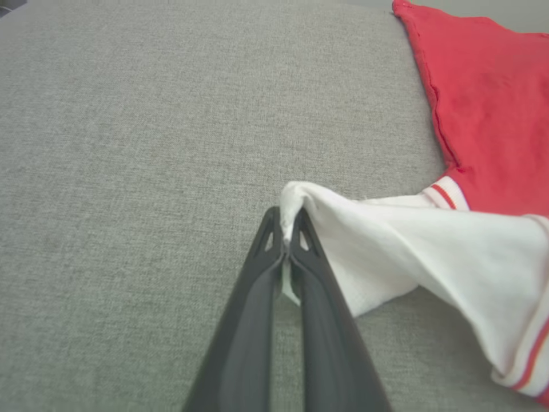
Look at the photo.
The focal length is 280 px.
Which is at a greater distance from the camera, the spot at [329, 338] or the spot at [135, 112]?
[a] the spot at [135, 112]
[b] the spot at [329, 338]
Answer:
a
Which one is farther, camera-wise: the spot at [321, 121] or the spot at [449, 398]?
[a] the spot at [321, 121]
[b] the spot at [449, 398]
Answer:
a
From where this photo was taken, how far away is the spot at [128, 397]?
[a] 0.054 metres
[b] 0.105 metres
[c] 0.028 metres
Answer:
b
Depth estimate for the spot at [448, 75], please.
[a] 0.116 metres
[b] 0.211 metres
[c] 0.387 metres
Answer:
b
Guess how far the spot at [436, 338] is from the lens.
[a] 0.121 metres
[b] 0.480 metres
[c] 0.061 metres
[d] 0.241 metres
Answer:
a
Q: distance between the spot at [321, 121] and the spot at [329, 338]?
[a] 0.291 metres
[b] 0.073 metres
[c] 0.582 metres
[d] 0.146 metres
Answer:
d
